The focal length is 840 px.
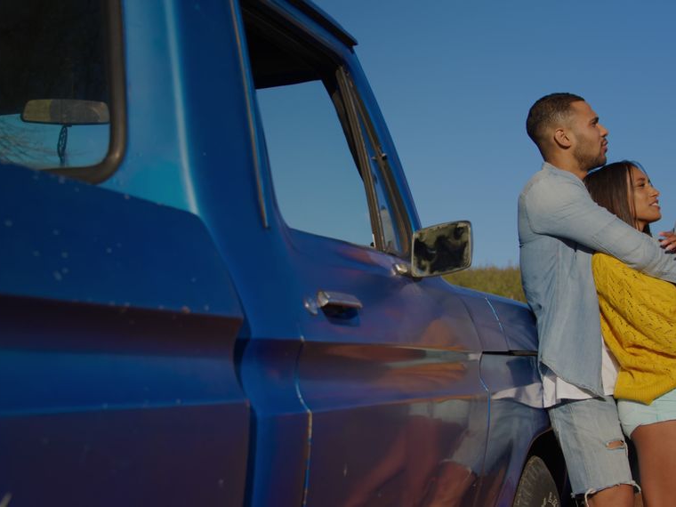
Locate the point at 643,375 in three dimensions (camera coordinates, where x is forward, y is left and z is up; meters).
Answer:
(2.80, -1.02, -0.41)

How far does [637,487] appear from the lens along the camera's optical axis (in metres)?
2.79

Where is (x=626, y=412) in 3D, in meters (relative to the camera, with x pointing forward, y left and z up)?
(2.84, -0.98, -0.54)

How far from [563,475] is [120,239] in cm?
258

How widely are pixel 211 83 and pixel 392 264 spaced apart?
31.9 inches

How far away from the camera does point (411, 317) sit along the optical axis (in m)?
2.11

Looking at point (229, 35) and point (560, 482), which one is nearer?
point (229, 35)

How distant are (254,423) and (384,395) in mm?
535

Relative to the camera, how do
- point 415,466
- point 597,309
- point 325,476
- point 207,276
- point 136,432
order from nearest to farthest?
point 136,432 → point 207,276 → point 325,476 → point 415,466 → point 597,309

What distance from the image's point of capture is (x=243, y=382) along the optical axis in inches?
55.2

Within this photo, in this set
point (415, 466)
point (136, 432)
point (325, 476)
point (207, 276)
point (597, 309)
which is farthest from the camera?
point (597, 309)

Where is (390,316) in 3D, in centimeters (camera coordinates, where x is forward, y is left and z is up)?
(199, -13, -15)

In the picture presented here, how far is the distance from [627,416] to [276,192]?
1619mm

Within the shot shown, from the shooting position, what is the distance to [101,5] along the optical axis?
1534 millimetres

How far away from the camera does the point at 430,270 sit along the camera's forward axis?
2.22m

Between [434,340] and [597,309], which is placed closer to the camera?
[434,340]

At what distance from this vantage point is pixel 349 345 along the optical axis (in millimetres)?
1738

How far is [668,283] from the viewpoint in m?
2.83

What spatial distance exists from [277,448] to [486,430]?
3.97 feet

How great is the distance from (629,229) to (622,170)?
49 cm

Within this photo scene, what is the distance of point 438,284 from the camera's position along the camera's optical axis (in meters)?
2.53

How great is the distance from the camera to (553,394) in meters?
2.86

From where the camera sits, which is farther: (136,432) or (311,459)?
(311,459)
